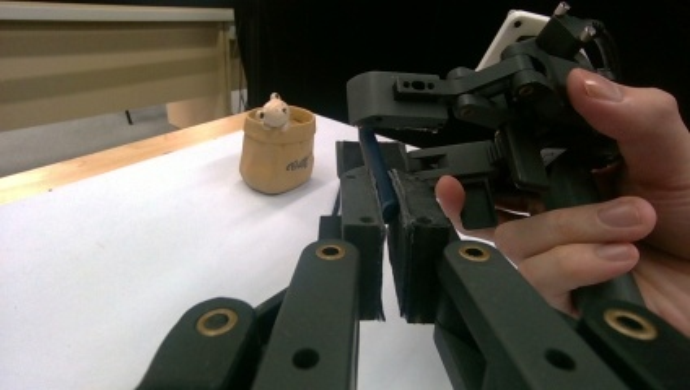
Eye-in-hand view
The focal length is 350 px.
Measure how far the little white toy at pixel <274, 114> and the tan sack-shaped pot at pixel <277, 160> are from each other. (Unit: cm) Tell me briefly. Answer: Somewhere around 5.0 centimeters.
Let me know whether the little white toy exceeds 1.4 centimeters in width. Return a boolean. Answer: True
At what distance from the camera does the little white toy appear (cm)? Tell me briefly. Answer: The little white toy sits about 33.5 centimeters away.
